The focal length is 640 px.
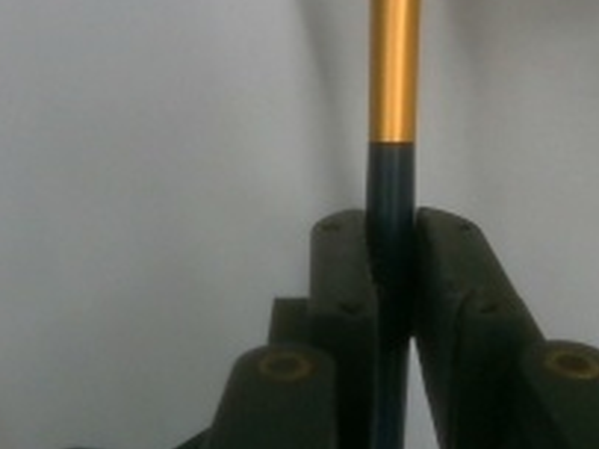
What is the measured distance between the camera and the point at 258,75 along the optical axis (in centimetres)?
13.3

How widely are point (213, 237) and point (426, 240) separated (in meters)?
0.06

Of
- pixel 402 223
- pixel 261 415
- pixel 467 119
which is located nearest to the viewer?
pixel 261 415

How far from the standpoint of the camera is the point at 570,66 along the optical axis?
132 millimetres

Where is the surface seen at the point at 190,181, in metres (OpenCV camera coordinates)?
(-0.022, -0.009, 0.134)

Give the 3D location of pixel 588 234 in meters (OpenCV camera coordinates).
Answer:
(0.061, 0.002, 0.133)

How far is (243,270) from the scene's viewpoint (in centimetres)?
13.4

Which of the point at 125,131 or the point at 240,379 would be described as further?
the point at 125,131

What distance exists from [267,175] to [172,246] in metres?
0.02

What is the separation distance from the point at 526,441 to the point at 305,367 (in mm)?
25

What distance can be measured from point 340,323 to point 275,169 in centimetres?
6.5

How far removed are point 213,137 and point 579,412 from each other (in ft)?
0.30

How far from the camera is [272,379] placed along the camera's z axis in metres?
0.07

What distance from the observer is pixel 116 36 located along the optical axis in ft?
0.44

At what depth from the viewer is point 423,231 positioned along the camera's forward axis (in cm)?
9.5

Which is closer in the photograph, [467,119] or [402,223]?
[402,223]

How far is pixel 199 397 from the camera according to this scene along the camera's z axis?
0.441ft

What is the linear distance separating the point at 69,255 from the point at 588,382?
10.4 centimetres

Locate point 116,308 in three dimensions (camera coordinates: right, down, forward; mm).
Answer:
(-38, 17, 134)

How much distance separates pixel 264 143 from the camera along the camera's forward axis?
0.437 feet

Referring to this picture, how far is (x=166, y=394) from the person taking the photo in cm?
13.5

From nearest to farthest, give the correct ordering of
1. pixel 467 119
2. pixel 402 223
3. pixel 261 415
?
pixel 261 415
pixel 402 223
pixel 467 119

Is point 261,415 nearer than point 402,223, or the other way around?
point 261,415
